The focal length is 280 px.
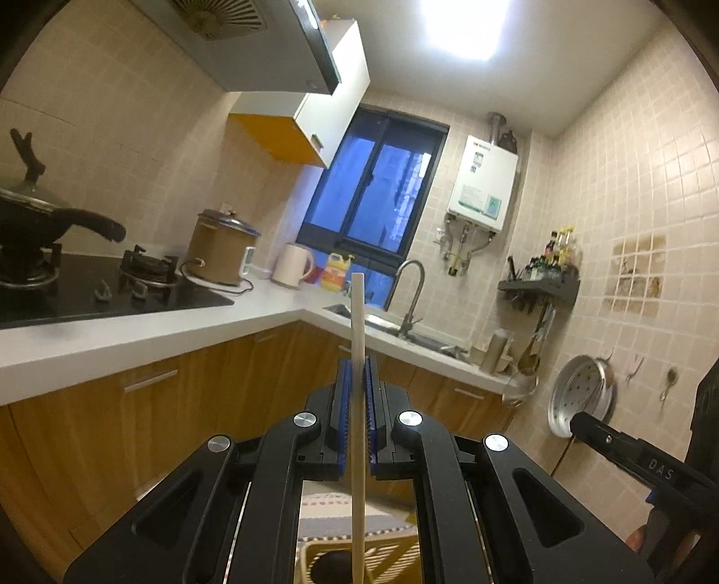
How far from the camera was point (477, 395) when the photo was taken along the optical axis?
101.5 cm

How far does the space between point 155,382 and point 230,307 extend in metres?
0.340

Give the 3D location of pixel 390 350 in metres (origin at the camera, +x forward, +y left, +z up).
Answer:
(1.058, -0.119, -0.201)

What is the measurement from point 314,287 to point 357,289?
160.9 cm

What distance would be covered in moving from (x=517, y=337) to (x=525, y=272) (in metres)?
0.346

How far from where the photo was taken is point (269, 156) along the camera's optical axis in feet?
4.497

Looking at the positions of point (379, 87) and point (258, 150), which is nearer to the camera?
point (258, 150)

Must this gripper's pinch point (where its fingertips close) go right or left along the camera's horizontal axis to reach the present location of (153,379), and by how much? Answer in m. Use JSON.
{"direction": "left", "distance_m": 0.378}

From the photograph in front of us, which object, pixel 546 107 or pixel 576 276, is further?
pixel 546 107

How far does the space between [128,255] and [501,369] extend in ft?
4.919

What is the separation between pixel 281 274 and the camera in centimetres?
146.7

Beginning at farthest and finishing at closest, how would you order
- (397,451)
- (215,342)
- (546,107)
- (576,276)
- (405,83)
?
1. (405,83)
2. (546,107)
3. (576,276)
4. (215,342)
5. (397,451)

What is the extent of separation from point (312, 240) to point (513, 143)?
1529 millimetres

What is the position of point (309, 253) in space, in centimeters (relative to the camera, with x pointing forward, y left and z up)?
(149.5, 27.5, 24.9)

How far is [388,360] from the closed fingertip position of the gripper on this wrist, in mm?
962

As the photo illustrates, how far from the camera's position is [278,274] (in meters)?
1.473

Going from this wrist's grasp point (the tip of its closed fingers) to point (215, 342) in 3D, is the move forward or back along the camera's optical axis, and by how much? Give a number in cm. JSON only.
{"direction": "forward", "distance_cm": 42.9}

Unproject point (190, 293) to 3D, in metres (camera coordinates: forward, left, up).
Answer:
(0.654, 0.462, 0.014)

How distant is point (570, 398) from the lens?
68.2cm

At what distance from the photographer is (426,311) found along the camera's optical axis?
161.2 cm

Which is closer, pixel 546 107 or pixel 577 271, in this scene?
pixel 577 271

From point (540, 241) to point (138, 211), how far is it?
191.5cm

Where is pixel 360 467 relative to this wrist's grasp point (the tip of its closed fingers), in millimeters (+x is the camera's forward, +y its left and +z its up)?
(-21, 0, -42)

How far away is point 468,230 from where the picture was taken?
4.947ft

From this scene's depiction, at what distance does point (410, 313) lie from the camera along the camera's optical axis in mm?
1457

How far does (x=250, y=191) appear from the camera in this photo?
1.341m

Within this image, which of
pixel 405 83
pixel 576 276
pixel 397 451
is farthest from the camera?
pixel 405 83
